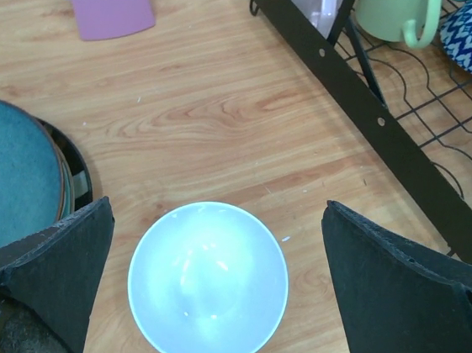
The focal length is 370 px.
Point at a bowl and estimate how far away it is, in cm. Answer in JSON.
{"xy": [208, 275], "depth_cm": 30.8}
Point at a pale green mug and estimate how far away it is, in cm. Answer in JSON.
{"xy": [399, 4], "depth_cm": 38.6}
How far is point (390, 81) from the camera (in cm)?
43.3
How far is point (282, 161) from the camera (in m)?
0.38
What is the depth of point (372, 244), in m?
0.10
